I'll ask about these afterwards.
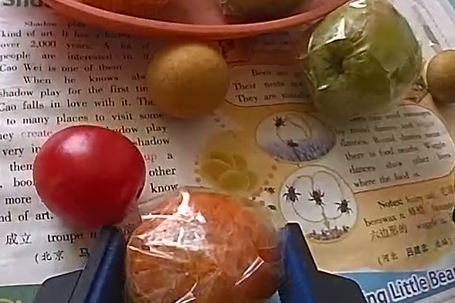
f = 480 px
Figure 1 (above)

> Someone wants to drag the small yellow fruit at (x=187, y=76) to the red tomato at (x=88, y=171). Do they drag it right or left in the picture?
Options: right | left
left
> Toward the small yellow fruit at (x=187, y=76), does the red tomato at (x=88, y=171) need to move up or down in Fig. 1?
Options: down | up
up
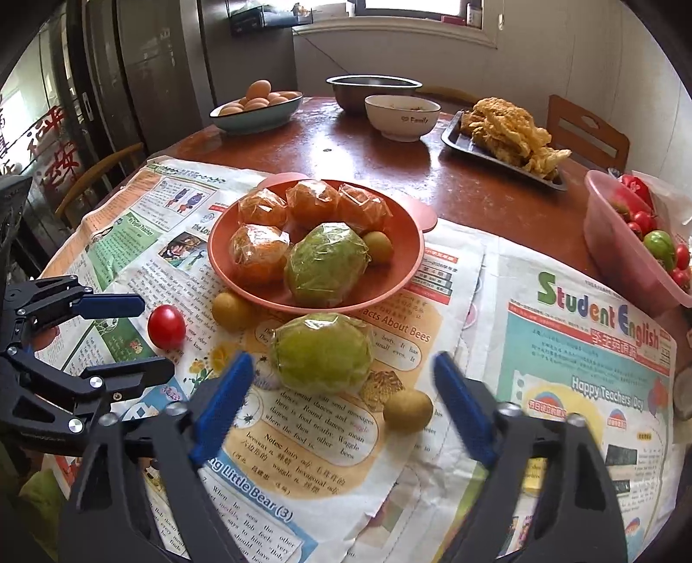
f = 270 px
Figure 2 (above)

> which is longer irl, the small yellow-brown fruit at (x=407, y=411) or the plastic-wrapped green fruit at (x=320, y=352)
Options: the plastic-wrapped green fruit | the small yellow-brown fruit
the plastic-wrapped green fruit
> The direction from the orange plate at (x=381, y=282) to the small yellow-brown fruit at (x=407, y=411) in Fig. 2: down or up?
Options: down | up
down
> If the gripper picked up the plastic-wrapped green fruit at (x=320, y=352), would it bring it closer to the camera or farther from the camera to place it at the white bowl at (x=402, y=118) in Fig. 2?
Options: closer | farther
farther
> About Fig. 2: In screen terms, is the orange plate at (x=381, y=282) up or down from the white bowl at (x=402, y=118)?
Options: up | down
down
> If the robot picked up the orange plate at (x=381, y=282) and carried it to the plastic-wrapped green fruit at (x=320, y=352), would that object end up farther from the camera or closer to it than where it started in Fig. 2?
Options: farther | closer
closer
